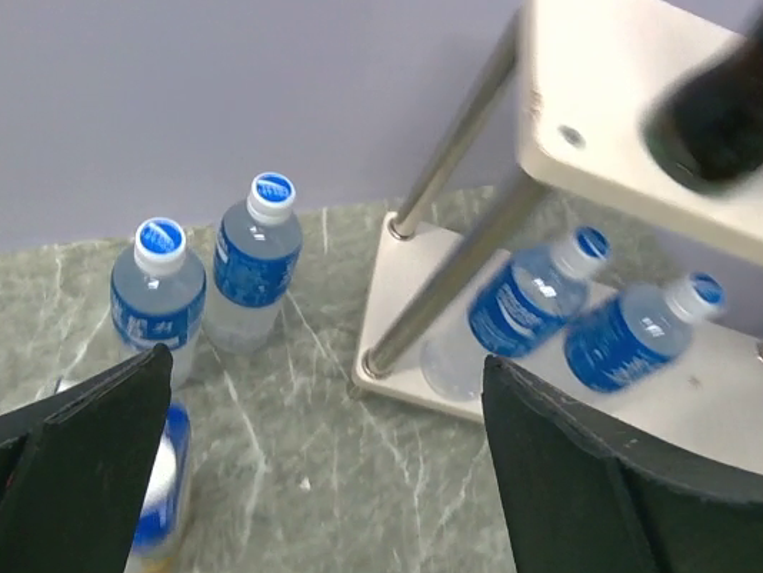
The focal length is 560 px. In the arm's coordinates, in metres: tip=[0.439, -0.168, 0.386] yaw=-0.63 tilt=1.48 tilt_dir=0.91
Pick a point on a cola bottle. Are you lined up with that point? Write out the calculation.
Cola bottle: pixel (723, 122)
Going straight down, the gripper lands at: (210, 566)
Gap right in the image ≈ 0.173 m
Gap up in the image ≈ 0.136 m
Image right, in the arm's axes = (cos(yaw), sin(yaw)) = (cos(-0.63), sin(-0.63)) = (0.808, -0.589)
Image up, in the arm's axes = (-sin(yaw), cos(yaw)) = (0.589, 0.808)
Move = gap right × image right + gap up × image up = 0.173 × (0.808, -0.589) + 0.136 × (0.589, 0.808) = (0.220, 0.008) m
Target = tip + move = (0.439, -0.168) + (0.220, 0.008) = (0.659, -0.160) m
Distance to move = √(0.220² + 0.008²) = 0.220 m
Lined up (within 0.02 m)? 0.220 ≥ 0.02, so no
